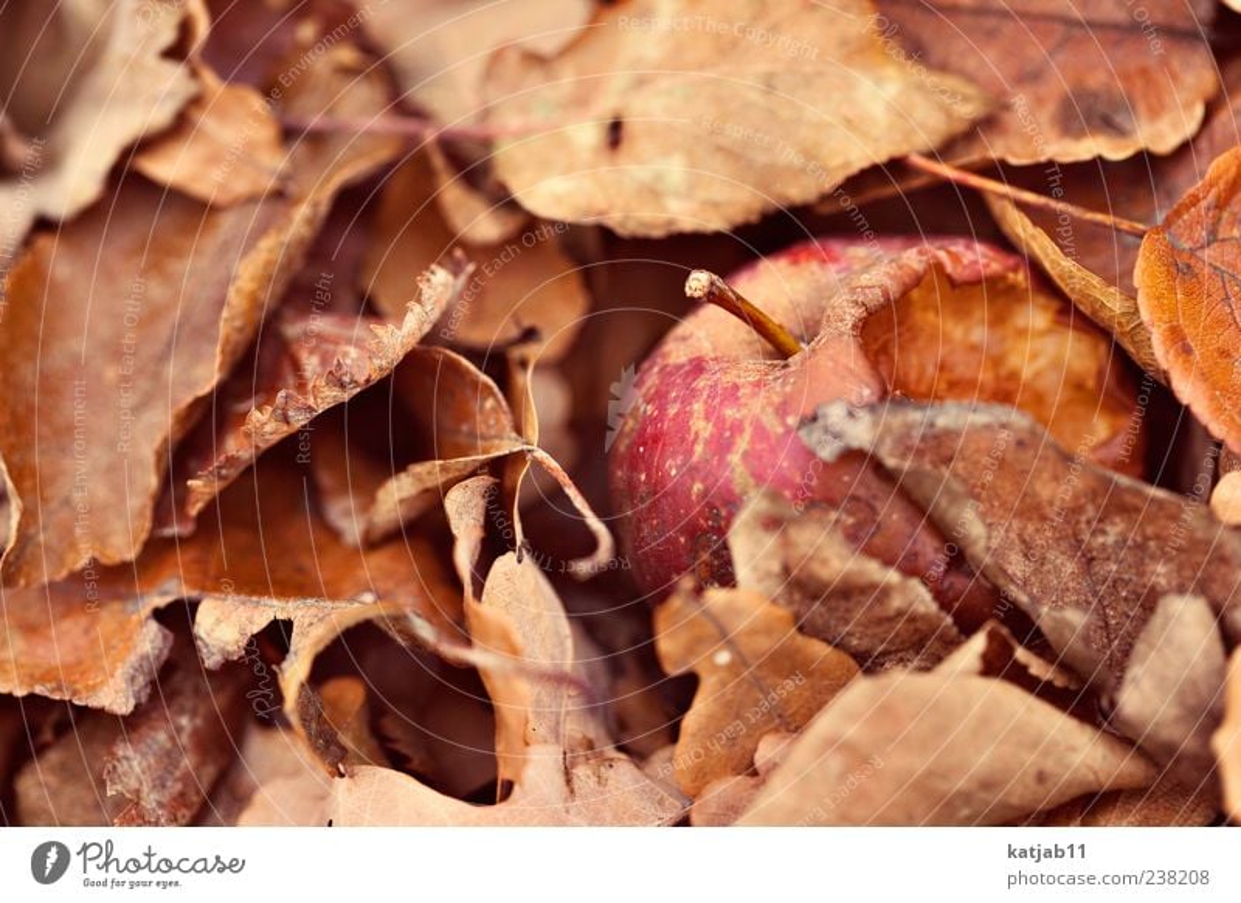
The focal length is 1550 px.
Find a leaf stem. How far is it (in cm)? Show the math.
Position in the image: (1023, 194)
Endpoints: (905, 160), (1144, 231)
Apparent size = √((1144 - 905)² + (231 - 160)²) = 249 px
Real size ≈ 3.3 cm
Depth = focal length · real size / apparent size = 1550 · 3.3 / 249 = 20.5 cm
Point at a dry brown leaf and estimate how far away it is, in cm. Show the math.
Position in the image: (940, 756)
Endpoints: (770, 774), (1148, 762)
Apparent size = √((1148 - 770)² + (774 - 762)²) = 378 px
Real size ≈ 4.3 cm
Depth = focal length · real size / apparent size = 1550 · 4.3 / 378 = 17.6 cm
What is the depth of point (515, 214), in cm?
21.1
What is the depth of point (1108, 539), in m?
0.179
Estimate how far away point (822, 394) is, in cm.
17.8
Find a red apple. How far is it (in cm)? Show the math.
Position in the image: (852, 359)
Endpoints: (610, 470), (1089, 326)
Apparent size = √((1089 - 610)² + (470 - 326)²) = 500 px
Real size ≈ 6.1 cm
Depth = focal length · real size / apparent size = 1550 · 6.1 / 500 = 18.9 cm
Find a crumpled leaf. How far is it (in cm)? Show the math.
Position in the image: (521, 716)
Endpoints: (487, 480), (528, 824)
Apparent size = √((528 - 487)² + (824 - 480)²) = 346 px
Real size ≈ 4.3 cm
Depth = focal length · real size / apparent size = 1550 · 4.3 / 346 = 19.3 cm
